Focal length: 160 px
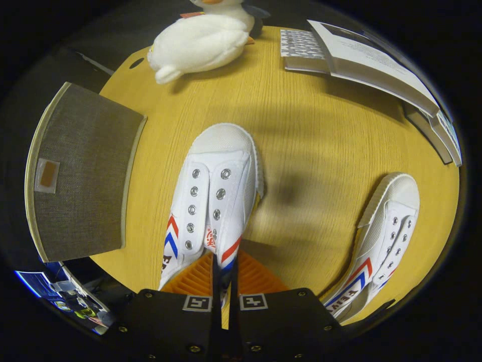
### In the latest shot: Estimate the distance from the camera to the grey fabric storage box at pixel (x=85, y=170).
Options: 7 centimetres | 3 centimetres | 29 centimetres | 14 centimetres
14 centimetres

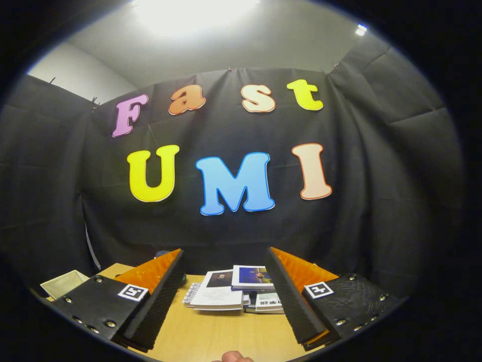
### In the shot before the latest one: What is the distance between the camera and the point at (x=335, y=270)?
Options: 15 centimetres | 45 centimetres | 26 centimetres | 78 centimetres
15 centimetres

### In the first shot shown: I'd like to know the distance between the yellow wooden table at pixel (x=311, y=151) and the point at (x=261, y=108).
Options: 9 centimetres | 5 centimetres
9 centimetres

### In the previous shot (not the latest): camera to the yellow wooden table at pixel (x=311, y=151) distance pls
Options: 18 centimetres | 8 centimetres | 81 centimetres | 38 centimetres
18 centimetres

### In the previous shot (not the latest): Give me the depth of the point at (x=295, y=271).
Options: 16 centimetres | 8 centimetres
16 centimetres

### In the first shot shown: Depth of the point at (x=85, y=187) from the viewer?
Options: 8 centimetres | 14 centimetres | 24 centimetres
14 centimetres

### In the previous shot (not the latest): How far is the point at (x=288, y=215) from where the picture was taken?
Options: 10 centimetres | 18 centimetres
18 centimetres

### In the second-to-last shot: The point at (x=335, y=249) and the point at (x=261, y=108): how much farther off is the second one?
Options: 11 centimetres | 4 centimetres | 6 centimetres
4 centimetres

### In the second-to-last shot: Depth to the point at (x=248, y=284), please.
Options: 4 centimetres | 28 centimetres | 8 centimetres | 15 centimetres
8 centimetres

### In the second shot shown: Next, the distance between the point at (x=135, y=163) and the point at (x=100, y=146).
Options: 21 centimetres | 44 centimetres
44 centimetres

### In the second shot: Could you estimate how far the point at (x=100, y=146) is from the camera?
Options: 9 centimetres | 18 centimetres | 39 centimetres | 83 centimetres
83 centimetres

